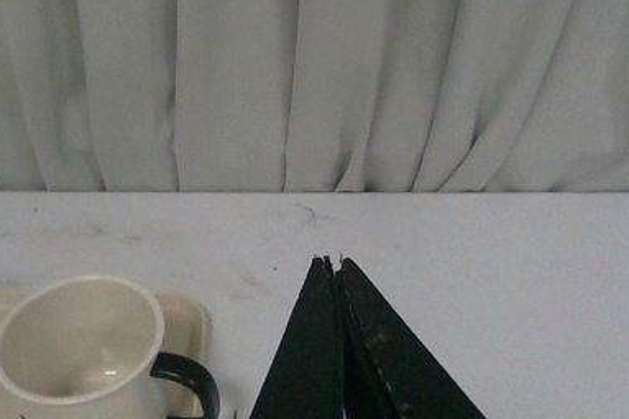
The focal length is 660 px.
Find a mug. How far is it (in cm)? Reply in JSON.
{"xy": [79, 359], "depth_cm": 44.1}
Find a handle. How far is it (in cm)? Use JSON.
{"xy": [174, 367], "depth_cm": 36.2}
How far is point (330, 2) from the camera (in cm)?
48.8
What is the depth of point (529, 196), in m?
0.622
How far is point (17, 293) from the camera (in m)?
0.510
